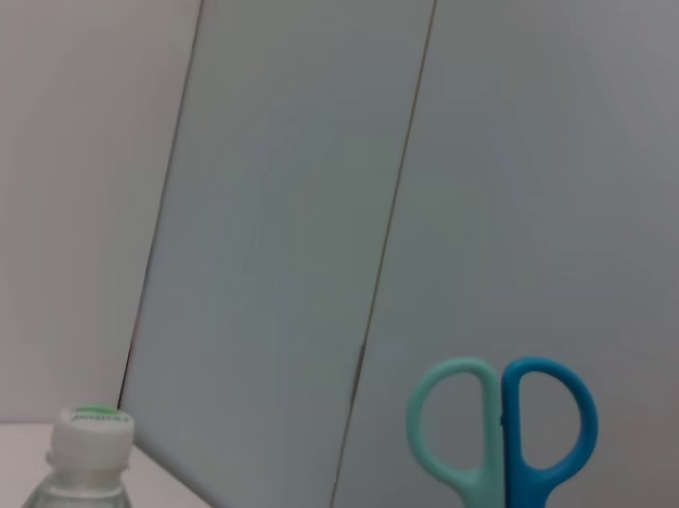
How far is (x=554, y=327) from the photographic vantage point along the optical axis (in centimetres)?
39.9

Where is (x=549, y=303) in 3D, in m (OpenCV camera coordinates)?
(0.129, 0.031, 0.403)

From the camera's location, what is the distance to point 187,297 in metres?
0.739

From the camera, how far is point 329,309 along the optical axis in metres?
0.557

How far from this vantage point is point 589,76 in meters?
0.407

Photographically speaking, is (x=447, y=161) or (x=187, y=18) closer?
(x=447, y=161)

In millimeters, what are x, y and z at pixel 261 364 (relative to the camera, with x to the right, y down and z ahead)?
(-73, 104, 617)

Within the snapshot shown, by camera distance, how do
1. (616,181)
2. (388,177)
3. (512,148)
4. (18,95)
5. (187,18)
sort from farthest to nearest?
(187,18), (18,95), (388,177), (512,148), (616,181)

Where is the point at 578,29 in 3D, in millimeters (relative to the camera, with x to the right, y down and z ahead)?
(151, -141, 417)

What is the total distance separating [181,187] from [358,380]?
0.382 metres

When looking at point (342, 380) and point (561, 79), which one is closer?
point (561, 79)

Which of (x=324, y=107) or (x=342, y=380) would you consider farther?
(x=324, y=107)

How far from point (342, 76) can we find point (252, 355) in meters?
0.275

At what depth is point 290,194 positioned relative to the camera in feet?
2.043

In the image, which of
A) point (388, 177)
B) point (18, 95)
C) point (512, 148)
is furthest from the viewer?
point (18, 95)

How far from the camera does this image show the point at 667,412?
344 mm

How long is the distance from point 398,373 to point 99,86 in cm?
49.7

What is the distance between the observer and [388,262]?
0.511 meters

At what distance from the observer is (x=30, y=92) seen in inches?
27.81

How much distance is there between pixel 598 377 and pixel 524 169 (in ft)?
0.460

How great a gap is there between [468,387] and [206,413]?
1.090ft

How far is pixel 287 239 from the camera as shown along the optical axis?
0.615 meters

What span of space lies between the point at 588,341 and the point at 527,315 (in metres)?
0.043
